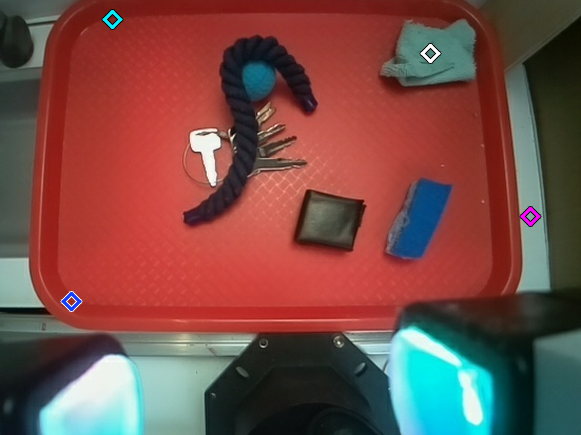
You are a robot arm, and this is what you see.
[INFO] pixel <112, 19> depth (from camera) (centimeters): 30.5
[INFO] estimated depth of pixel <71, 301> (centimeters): 26.8
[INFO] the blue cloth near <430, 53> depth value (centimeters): 30.9
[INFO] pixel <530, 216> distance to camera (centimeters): 31.7
